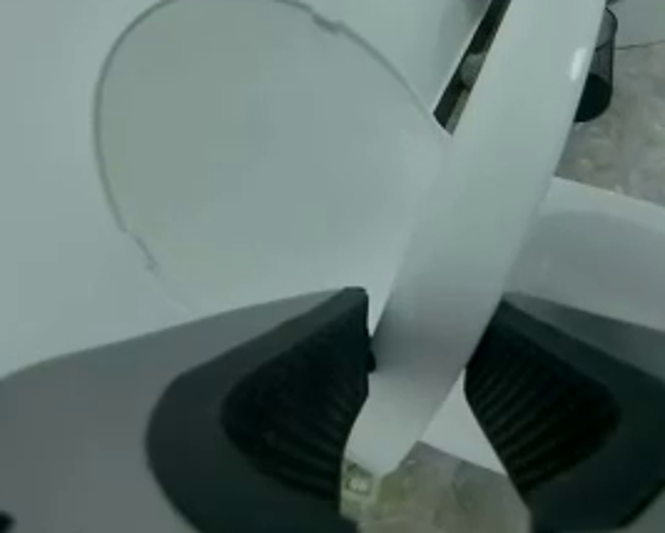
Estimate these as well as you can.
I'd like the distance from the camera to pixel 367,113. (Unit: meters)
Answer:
0.402
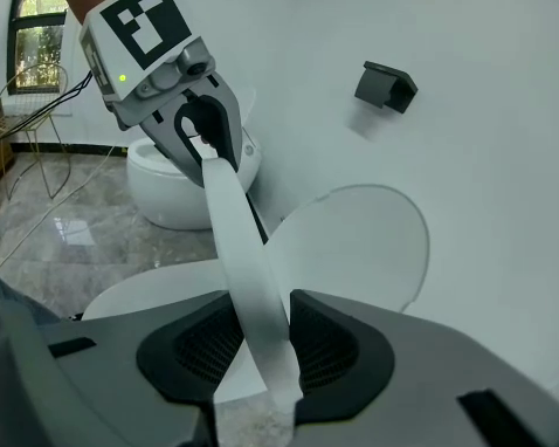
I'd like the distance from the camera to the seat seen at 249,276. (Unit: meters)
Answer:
0.091
